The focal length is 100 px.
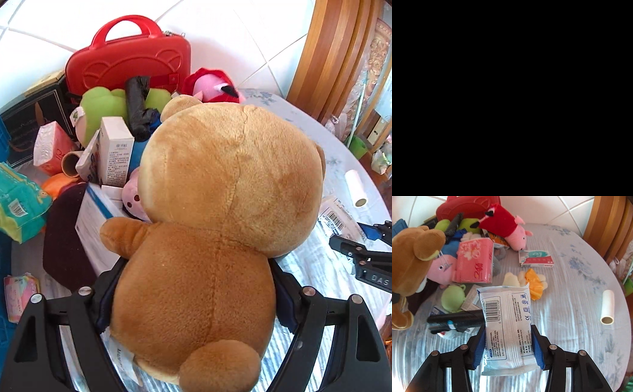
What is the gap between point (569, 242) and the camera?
0.412m

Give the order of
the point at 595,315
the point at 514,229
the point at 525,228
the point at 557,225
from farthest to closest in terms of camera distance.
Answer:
the point at 557,225 > the point at 525,228 > the point at 514,229 > the point at 595,315

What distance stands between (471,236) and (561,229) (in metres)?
0.526

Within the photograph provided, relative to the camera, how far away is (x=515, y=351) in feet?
0.314

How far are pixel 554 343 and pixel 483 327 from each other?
0.566ft

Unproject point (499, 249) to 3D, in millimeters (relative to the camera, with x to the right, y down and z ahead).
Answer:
(-44, -154, 331)

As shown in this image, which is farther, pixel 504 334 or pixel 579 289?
pixel 579 289

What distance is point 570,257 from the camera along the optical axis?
0.348 metres

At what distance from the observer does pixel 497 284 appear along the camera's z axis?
28.0 centimetres

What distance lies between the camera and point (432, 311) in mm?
207

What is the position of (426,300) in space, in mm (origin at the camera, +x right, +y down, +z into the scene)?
(-291, 16, 261)

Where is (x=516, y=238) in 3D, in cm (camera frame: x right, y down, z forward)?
(1.6, -18.9, 31.6)

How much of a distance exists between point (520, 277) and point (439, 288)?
264mm

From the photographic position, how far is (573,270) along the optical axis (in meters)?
0.308

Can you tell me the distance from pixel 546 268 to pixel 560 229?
1.383 feet

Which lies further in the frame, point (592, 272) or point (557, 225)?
point (557, 225)

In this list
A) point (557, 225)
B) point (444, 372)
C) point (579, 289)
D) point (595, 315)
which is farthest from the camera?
point (557, 225)

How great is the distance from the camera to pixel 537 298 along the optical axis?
0.800 ft

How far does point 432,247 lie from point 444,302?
0.179 m

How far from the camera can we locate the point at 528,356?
3.63 inches

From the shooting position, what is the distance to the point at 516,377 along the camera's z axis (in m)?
0.162

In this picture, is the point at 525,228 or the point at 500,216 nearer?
the point at 500,216

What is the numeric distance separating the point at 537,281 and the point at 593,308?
192 mm
